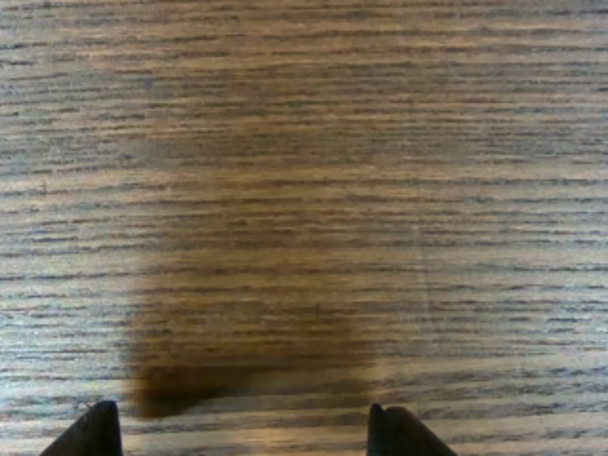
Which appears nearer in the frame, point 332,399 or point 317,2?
point 317,2

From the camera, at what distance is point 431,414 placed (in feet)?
0.342

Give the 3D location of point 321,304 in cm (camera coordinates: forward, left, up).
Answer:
(9.6, -0.2, -1.2)

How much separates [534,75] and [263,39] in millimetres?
37

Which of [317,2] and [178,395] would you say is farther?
[178,395]

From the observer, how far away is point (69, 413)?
102mm

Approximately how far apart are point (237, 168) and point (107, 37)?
25 millimetres

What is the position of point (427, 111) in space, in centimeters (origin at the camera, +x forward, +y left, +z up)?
(8.6, -1.7, 1.6)

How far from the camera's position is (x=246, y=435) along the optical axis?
0.342ft

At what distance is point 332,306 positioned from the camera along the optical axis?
0.096 m

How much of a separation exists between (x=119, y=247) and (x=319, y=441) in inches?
1.84

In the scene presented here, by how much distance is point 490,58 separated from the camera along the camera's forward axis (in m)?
0.083

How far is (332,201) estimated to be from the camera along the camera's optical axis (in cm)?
9.0

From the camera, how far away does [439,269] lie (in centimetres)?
9.4

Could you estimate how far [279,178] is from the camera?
0.088m

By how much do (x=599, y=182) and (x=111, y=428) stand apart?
0.253ft

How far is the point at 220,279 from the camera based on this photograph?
0.094 m

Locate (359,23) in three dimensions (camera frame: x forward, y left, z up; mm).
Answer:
(81, -7, 27)

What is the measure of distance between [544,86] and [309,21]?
33 mm
